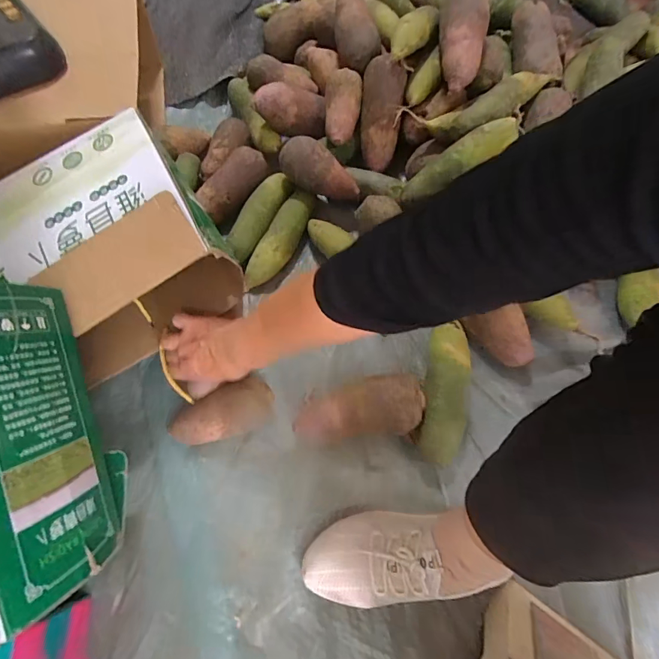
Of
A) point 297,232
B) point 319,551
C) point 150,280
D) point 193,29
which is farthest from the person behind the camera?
point 193,29

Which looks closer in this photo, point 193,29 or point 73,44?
point 73,44

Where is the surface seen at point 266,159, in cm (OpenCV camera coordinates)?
(-11.1, -30.1, 70.1)

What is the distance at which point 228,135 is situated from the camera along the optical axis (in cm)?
68.1

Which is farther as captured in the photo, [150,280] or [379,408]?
[379,408]

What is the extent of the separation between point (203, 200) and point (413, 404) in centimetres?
44.9

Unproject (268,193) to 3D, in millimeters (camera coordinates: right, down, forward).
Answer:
(-101, -226, 657)

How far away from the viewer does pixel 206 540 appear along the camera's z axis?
506mm

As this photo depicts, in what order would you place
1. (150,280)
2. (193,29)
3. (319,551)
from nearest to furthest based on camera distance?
1. (150,280)
2. (319,551)
3. (193,29)

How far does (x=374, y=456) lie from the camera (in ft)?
1.861

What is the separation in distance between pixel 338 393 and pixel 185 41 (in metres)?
0.886

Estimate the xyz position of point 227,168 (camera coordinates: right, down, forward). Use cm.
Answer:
(-16.6, -26.1, 63.8)

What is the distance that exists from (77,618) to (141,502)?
125mm

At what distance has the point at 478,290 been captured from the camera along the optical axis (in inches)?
9.41

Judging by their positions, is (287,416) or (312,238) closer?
(287,416)

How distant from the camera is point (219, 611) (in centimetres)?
48.5

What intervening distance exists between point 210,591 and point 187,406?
21.5 cm

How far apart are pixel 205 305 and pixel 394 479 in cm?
34.5

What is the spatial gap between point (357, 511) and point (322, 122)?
646 mm

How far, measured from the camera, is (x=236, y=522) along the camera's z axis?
51.9 centimetres

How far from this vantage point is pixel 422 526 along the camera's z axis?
0.471 meters

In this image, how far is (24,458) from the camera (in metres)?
0.324

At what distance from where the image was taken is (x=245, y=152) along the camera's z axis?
2.157 feet
